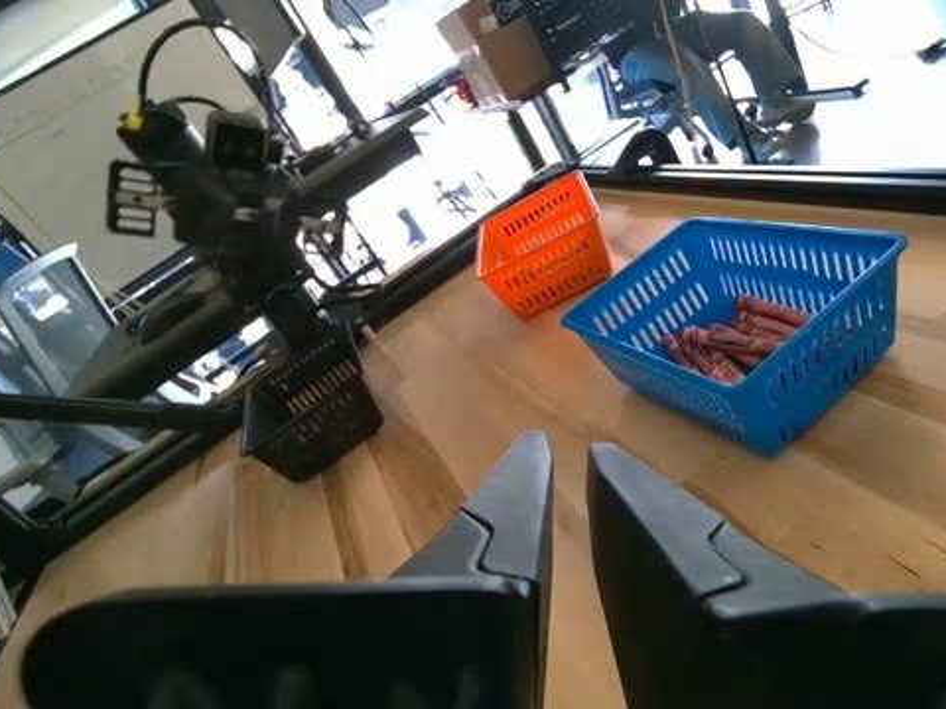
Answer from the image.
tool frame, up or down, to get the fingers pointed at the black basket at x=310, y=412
down

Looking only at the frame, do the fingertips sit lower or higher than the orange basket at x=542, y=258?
lower

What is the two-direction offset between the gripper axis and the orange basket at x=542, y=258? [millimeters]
right by 4 mm, then down by 54 mm

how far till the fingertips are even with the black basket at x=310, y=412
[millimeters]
347 mm

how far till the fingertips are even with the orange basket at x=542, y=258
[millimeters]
415 mm

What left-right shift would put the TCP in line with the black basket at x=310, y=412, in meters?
left by 0.17 m

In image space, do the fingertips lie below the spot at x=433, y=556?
no

